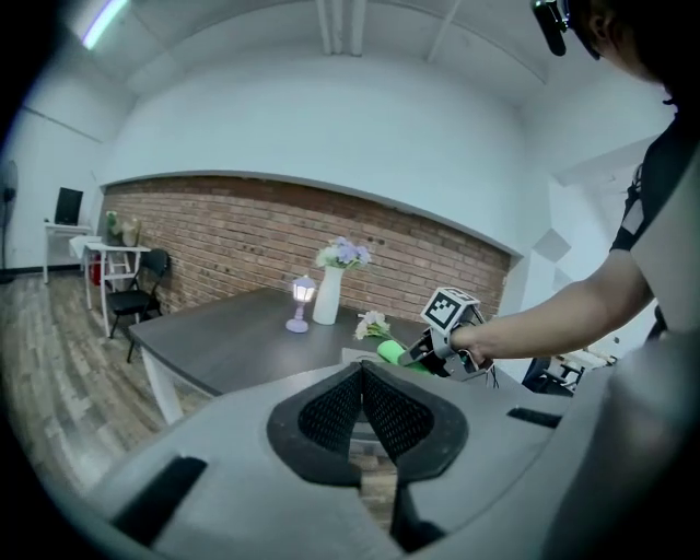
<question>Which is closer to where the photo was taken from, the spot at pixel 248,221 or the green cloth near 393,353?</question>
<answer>I'd say the green cloth near 393,353.</answer>
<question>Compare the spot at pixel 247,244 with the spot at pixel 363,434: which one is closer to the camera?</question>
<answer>The closer one is the spot at pixel 363,434.</answer>
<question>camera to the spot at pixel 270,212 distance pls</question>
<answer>I'd estimate 0.951 m.</answer>
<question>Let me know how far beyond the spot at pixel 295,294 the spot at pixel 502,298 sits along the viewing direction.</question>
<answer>The spot at pixel 502,298 sits 0.534 m further back.</answer>
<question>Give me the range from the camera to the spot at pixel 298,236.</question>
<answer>Roughly 0.971 m.</answer>
